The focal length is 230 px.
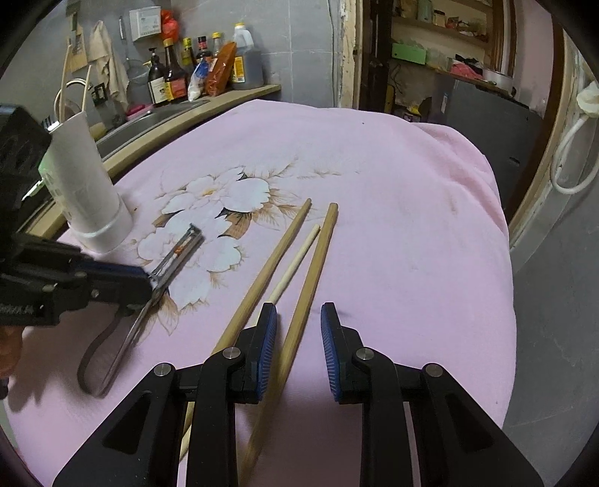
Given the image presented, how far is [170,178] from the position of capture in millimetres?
241

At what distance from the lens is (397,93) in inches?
55.97

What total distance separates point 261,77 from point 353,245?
723 millimetres

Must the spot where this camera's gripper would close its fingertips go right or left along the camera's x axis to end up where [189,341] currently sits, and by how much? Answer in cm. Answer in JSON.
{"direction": "left", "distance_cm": 6.5}

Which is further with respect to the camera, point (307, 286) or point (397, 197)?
point (397, 197)

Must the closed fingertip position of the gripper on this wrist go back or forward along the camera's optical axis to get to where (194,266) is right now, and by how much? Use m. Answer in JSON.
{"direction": "forward", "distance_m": 0.024}

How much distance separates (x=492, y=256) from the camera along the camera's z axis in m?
0.141

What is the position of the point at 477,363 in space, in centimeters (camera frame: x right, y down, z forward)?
(10.7, 6.8, 9.3)

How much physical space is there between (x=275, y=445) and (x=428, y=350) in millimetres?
96

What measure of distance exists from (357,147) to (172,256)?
0.769ft

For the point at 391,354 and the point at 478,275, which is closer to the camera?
the point at 391,354

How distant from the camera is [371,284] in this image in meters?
0.139

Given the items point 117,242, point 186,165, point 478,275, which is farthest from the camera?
point 186,165

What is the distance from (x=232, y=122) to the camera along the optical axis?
343 mm

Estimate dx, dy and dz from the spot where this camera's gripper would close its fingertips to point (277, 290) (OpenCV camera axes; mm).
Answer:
(-13, -11, 12)

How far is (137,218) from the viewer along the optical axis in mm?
195

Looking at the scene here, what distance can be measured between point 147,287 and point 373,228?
0.542 ft

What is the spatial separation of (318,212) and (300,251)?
4.3cm

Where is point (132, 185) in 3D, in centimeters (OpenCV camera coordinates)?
(-22.2, -8.6, 24.4)

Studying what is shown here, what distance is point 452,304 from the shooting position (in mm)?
121

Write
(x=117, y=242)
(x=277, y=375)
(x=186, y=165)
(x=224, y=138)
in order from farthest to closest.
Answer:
(x=224, y=138)
(x=186, y=165)
(x=117, y=242)
(x=277, y=375)

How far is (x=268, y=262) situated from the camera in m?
0.153

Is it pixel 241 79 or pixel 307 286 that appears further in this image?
pixel 241 79

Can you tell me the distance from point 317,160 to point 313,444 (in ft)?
0.811

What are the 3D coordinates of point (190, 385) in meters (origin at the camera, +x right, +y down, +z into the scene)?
(-0.037, 0.047, 0.063)

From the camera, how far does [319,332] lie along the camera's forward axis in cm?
12.2

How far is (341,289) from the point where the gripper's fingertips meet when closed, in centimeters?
3.0
